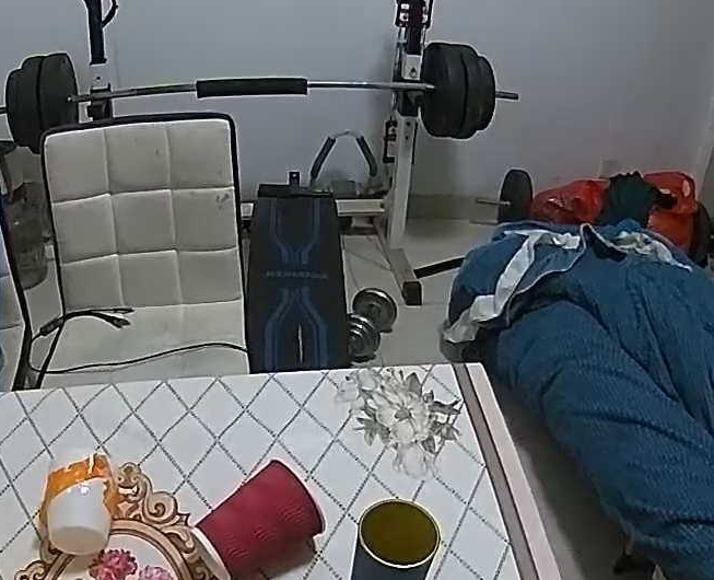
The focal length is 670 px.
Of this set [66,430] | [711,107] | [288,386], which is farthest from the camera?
[711,107]

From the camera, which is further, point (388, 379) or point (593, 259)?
point (593, 259)

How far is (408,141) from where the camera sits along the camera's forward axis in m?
2.393

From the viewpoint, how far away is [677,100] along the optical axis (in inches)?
108.60

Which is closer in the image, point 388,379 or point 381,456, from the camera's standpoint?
point 381,456

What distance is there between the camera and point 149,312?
1482mm

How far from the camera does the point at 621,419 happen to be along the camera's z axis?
4.706 ft

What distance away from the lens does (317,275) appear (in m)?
2.120

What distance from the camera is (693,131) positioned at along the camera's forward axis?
9.410 ft

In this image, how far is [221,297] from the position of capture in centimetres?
152.6

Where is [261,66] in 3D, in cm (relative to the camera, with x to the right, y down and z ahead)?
(-31.7, -82.6, 236.1)

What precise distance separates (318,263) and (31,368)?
1.043 metres

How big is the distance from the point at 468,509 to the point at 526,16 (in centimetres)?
223.0

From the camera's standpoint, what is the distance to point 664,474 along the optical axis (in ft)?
4.216

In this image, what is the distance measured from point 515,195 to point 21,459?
237.8cm

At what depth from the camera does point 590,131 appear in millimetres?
2792

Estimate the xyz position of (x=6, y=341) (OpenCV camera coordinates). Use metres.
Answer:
(-0.759, 0.090, 1.328)

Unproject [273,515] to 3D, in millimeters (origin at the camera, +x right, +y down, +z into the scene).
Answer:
(-77, 212, 608)

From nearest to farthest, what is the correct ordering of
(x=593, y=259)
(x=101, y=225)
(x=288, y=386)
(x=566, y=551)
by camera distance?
1. (x=288, y=386)
2. (x=101, y=225)
3. (x=566, y=551)
4. (x=593, y=259)

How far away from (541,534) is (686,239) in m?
2.229

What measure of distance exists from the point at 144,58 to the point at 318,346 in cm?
122.7

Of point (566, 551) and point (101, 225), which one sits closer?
point (101, 225)

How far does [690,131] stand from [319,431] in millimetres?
2803
